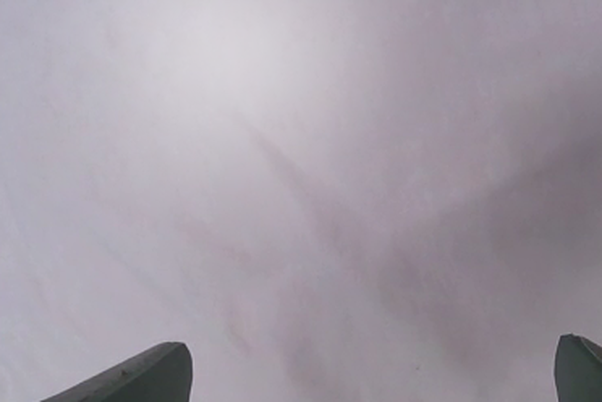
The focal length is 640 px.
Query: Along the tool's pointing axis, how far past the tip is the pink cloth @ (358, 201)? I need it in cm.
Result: 7.6
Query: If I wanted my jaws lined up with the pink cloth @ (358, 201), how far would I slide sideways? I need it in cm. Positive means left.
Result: +0.6
